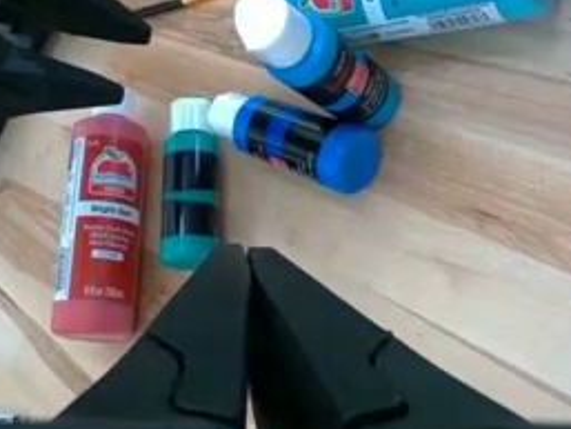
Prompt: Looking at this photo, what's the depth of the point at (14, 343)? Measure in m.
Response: 0.509 metres.

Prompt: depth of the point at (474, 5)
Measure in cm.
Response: 32.6 centimetres.

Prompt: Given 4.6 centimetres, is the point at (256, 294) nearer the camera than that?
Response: No.

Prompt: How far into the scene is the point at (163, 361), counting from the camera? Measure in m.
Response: 0.070 metres.

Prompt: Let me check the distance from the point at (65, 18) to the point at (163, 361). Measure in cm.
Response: 32.2 centimetres.

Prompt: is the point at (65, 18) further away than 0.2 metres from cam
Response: Yes.

